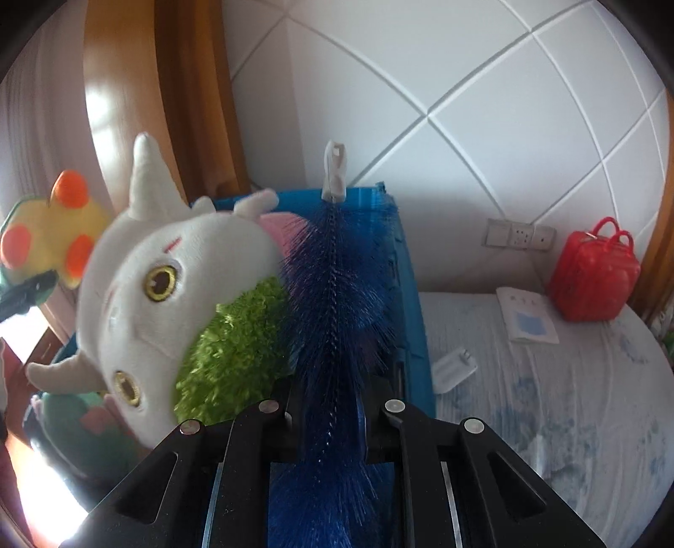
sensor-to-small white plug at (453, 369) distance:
454 mm
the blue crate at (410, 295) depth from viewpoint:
243 mm
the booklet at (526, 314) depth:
544 mm
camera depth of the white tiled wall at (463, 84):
394 mm
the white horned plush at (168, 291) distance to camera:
99 mm
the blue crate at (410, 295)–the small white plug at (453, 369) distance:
307 mm
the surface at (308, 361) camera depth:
93 mm
